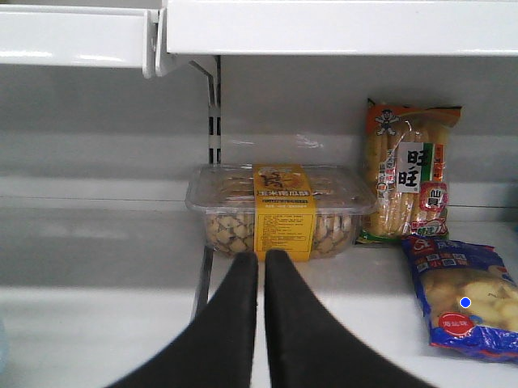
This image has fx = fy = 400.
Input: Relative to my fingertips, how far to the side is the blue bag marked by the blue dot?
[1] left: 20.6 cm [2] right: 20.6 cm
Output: 2
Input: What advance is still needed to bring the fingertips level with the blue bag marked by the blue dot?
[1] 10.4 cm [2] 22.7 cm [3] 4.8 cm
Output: 2
